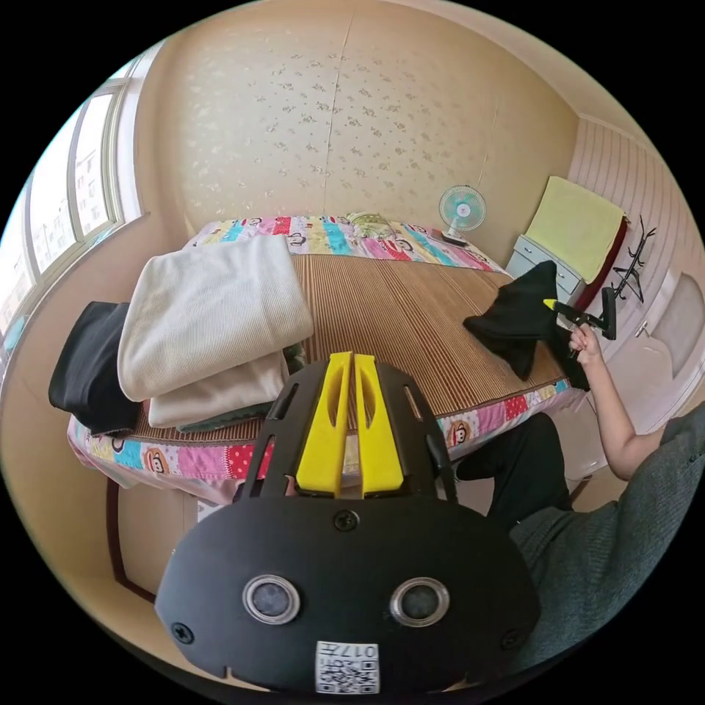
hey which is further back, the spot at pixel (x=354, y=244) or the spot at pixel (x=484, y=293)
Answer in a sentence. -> The more distant is the spot at pixel (x=354, y=244).
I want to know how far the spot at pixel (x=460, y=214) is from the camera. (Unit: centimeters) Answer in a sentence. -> It's 132.0 centimeters away.
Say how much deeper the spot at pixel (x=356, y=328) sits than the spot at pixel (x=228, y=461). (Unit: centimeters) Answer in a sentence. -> My estimate is 29.3 centimeters.
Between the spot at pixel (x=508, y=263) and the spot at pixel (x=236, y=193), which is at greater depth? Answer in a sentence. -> I'd go with the spot at pixel (x=508, y=263).
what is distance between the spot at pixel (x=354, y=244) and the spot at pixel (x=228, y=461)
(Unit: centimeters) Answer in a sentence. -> I'd say 123.3 centimeters.
